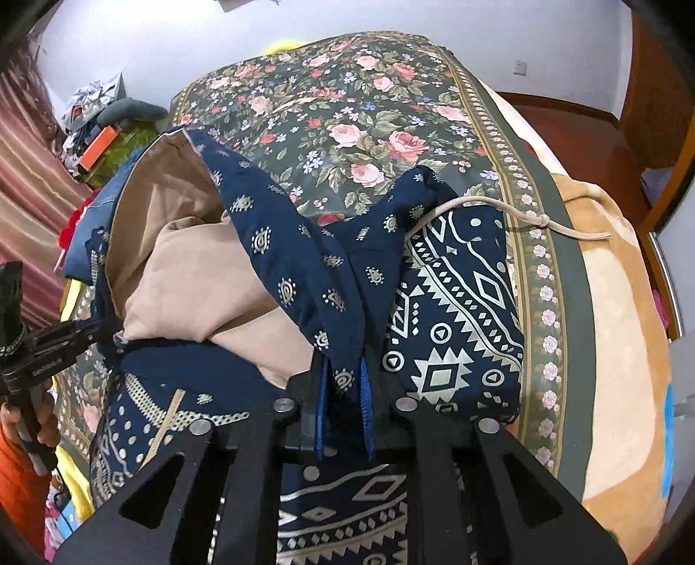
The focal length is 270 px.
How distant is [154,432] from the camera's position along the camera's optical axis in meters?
0.13

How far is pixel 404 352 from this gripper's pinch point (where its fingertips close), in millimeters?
35

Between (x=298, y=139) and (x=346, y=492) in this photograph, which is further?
(x=298, y=139)

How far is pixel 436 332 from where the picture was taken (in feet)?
0.45

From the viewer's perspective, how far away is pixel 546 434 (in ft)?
0.35

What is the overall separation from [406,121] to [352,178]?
122 millimetres

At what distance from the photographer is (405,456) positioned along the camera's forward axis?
2.49 inches

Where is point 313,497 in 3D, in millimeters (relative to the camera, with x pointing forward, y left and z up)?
(101, 13, -103)

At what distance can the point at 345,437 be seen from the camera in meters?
0.10

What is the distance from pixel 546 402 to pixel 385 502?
0.372ft

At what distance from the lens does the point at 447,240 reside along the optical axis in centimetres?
17.1

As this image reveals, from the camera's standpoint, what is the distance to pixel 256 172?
129 millimetres

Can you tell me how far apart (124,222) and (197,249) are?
0.10 m

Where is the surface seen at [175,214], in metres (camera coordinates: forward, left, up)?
(0.189, 0.138, 0.061)

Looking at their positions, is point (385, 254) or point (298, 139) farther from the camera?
point (298, 139)

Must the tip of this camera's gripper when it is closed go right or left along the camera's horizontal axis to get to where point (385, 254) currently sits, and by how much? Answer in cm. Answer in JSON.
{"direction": "right", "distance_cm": 2.5}

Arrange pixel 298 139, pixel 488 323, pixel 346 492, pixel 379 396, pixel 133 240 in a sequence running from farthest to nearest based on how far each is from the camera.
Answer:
pixel 298 139 > pixel 133 240 > pixel 488 323 > pixel 346 492 > pixel 379 396

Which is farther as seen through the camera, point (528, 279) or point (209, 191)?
point (209, 191)

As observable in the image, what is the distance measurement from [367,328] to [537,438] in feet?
0.42

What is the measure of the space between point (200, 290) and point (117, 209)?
12.6 cm

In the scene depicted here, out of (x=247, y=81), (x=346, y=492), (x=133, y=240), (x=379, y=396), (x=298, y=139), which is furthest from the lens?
(x=247, y=81)

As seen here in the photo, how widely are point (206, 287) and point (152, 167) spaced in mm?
132

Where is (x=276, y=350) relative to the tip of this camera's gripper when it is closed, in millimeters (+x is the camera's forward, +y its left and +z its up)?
(8, 34, 3)

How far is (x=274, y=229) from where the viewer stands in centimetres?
11.9

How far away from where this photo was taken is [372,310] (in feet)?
0.46

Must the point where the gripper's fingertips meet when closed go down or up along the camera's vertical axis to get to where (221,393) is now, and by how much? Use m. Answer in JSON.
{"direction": "down", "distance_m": 0.028}

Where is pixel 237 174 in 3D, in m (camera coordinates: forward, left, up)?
(0.123, 0.052, 0.058)
